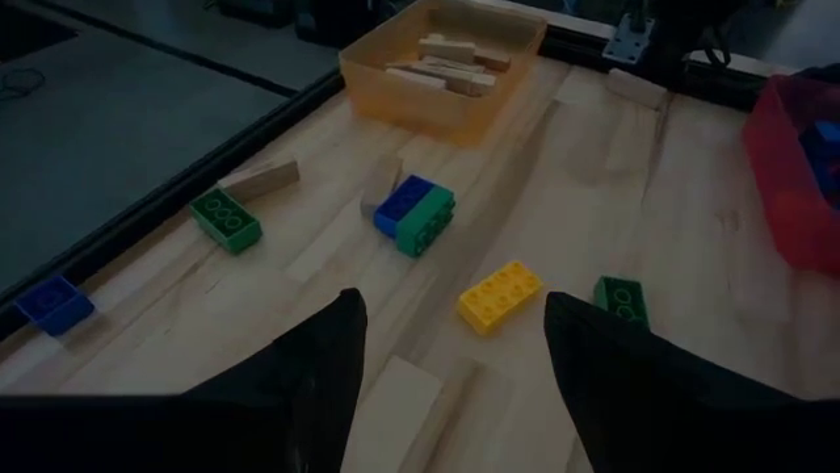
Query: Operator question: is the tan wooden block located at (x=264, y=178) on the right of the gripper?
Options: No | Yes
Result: No
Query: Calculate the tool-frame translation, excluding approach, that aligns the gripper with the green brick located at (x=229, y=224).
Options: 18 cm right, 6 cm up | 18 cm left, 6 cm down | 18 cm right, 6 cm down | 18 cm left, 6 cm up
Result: 18 cm left, 6 cm down
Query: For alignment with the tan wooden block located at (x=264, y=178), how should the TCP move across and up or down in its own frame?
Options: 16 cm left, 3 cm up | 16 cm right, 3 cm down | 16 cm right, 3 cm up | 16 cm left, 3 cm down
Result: 16 cm left, 3 cm down
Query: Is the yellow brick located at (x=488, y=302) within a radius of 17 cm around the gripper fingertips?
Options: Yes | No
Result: No
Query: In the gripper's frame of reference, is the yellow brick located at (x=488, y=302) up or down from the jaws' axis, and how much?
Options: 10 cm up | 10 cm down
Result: 10 cm down
